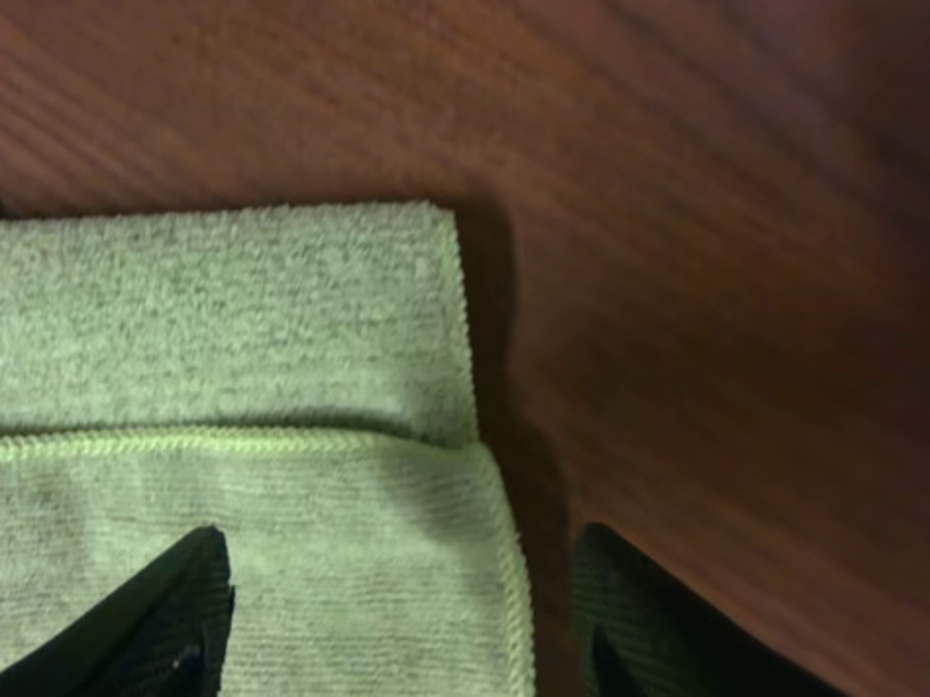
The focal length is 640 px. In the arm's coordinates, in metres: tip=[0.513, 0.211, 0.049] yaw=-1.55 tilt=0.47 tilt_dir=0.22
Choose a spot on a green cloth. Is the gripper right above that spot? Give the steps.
Green cloth: pixel (77, 385)
Spot straight below the gripper: (415, 501)
Gap right in the picture ~ -0.079 m
Gap up in the picture ~ 0.026 m
Picture right, in the arm's axes = (cos(yaw), sin(yaw)) = (cos(-1.55), sin(-1.55)) = (0.021, -1.000)
Picture up, in the arm's axes = (-sin(yaw), cos(yaw)) = (1.000, 0.021)
Move = gap right * picture right + gap up * picture up = -0.079 * (0.021, -1.000) + 0.026 * (1.000, 0.021) = (0.024, 0.080) m
New position = tip + move = (0.513, 0.211) + (0.024, 0.080) = (0.537, 0.291) m
Distance to move = sqrt(0.024**2 + 0.080**2) = 0.084 m
Lined up (within 0.02 m)? 0.084 >= 0.02, so no
